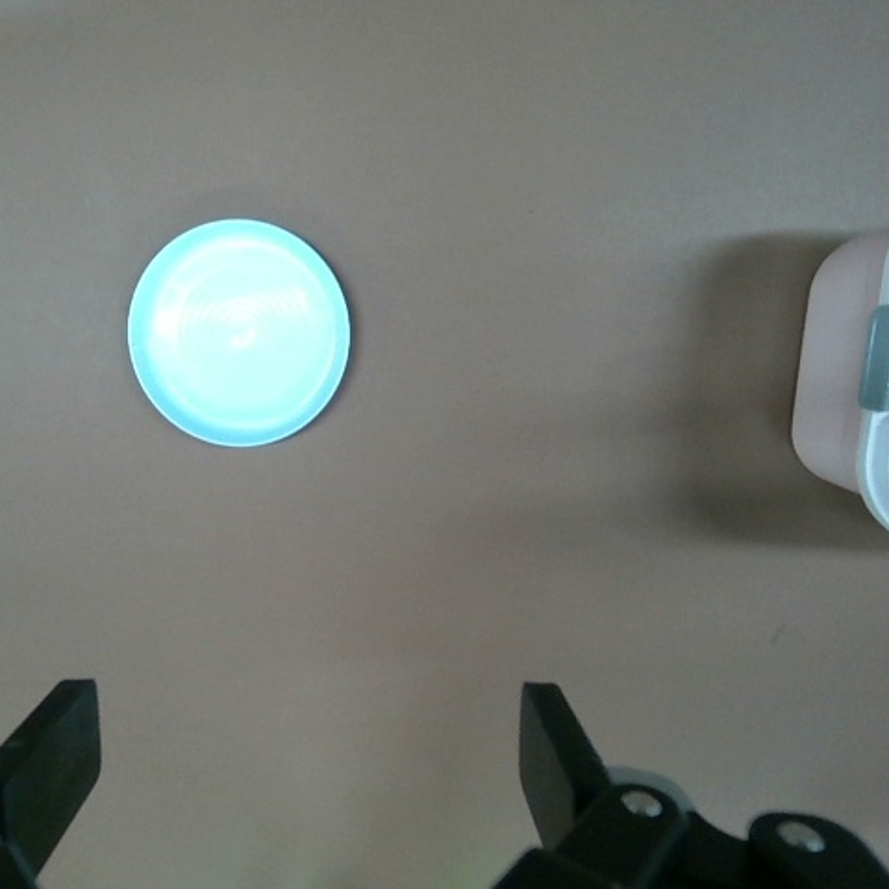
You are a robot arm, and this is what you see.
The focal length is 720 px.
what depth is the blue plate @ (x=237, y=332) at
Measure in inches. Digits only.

23.7

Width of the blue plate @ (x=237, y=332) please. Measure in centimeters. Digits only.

18.5

